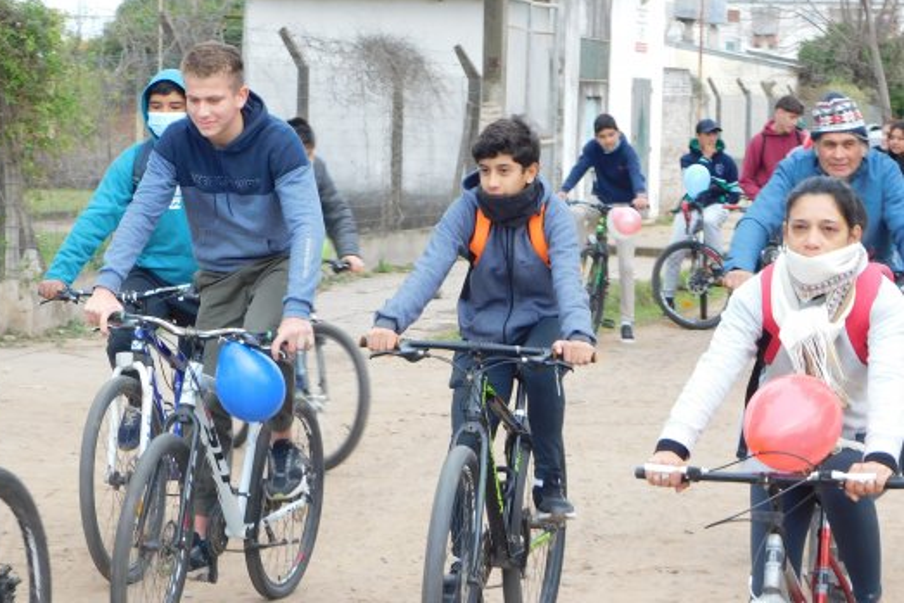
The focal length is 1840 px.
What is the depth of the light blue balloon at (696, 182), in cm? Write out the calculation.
Opposite edges: (695, 163), (695, 199)
Actual span: about 30.7 cm
Apparent span = 199 - 163 = 36 px
Distance = focal length * actual span / apparent span = 1840 * 30.7 / 36 = 1569.1 cm
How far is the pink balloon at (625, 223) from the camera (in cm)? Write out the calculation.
Opposite edges: (609, 220), (642, 220)
Actual span: about 25.3 cm
Apparent span = 642 - 609 = 33 px
Distance = focal length * actual span / apparent span = 1840 * 25.3 / 33 = 1410.7 cm
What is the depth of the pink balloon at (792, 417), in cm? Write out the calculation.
Opposite edges: (743, 423), (843, 423)
Actual span: about 24.6 cm
Apparent span = 843 - 743 = 100 px
Distance = focal length * actual span / apparent span = 1840 * 24.6 / 100 = 452.6 cm
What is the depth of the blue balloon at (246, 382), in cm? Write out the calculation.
Opposite edges: (249, 345), (249, 423)
Actual span: about 26.1 cm
Apparent span = 423 - 345 = 78 px
Distance = focal length * actual span / apparent span = 1840 * 26.1 / 78 = 615.7 cm
